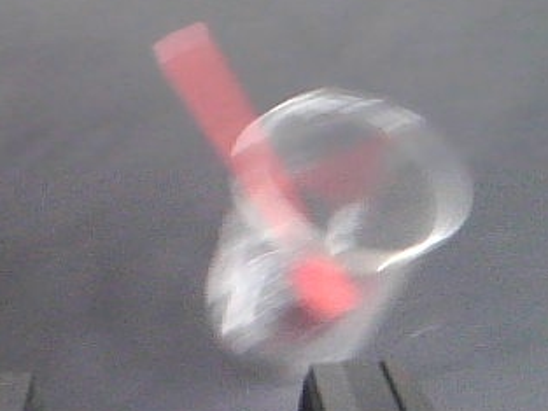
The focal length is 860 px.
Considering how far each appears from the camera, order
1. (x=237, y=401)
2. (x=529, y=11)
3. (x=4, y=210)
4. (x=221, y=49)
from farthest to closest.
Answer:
(x=529, y=11) → (x=221, y=49) → (x=4, y=210) → (x=237, y=401)

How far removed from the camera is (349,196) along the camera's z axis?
0.329 m

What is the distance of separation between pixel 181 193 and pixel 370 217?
0.070 metres

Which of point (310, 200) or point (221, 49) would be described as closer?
point (310, 200)

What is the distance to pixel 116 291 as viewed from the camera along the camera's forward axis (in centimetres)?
28.4

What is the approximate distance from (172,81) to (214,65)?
0.82 inches

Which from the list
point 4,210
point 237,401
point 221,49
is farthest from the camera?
point 221,49

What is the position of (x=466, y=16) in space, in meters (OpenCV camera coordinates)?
(0.086, -0.086, 0.407)

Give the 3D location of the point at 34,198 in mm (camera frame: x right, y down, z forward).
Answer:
(-85, -2, 301)

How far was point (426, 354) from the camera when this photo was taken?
29.3 cm

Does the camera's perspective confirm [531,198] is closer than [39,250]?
No

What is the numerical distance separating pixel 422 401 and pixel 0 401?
0.162 feet

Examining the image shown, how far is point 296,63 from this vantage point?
368 mm

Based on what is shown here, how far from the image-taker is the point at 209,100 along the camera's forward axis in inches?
13.64

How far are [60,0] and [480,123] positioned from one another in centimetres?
18.4

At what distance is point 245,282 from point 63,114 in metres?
0.101

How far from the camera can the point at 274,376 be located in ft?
0.904

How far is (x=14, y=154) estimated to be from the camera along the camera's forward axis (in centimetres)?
31.1

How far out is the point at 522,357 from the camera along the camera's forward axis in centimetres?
30.0

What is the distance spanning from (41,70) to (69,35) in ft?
0.078

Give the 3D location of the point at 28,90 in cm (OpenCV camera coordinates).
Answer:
(-9.6, -4.6, 33.2)

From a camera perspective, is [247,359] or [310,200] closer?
[247,359]

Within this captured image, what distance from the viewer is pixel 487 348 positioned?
0.299 metres
